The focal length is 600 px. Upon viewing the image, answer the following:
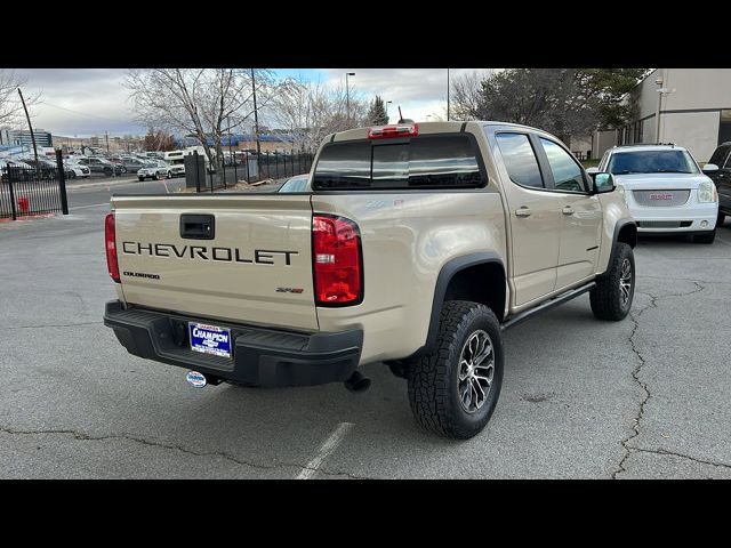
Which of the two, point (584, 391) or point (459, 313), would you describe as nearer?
point (459, 313)

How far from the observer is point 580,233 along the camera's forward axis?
200 inches

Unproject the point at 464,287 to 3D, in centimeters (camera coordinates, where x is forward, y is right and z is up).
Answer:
(400, 66, -9)

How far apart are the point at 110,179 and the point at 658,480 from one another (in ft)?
164

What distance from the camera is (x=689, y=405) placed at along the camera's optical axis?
3998 millimetres

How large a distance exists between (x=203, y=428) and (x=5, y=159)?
52343 mm

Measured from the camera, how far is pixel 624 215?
6.02 metres

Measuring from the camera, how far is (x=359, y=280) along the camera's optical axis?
2871mm

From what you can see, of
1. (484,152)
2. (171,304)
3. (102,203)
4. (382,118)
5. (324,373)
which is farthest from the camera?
(382,118)

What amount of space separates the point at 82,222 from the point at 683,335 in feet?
57.2

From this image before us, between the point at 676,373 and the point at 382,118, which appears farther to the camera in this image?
the point at 382,118

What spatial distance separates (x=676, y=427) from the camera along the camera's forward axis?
145 inches

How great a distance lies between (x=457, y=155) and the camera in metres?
4.27

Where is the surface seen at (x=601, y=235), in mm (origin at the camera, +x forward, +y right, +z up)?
(5500, 2167, 352)

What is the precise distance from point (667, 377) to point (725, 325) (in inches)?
69.6

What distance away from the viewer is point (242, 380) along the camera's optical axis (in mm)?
3066

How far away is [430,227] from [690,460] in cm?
191

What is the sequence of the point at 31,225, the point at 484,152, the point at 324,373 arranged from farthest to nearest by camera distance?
1. the point at 31,225
2. the point at 484,152
3. the point at 324,373

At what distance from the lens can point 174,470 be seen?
10.9ft

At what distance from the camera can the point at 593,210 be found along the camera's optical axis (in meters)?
5.32

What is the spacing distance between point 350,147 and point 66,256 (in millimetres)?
8798

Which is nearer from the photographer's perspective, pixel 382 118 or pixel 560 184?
pixel 560 184

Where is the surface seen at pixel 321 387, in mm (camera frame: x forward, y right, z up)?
(4555, -335, -865)
